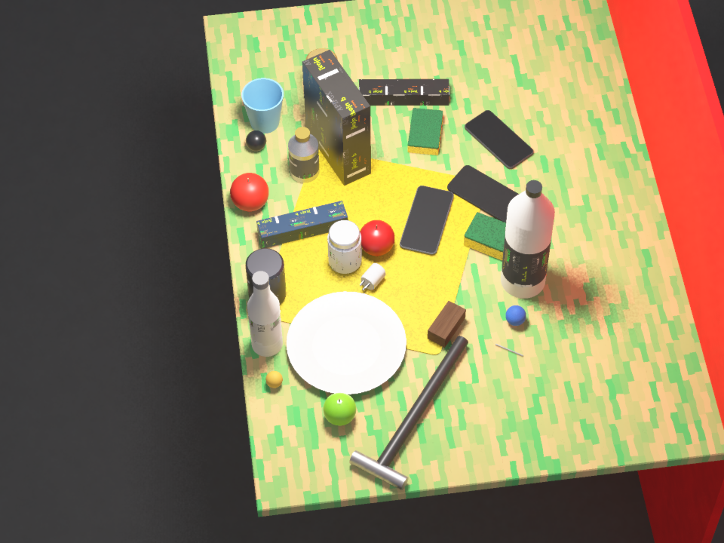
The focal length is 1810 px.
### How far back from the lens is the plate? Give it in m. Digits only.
3.48

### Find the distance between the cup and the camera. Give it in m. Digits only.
3.78

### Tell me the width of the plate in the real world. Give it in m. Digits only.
0.23

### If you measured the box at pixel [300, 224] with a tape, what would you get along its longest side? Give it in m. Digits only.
0.18

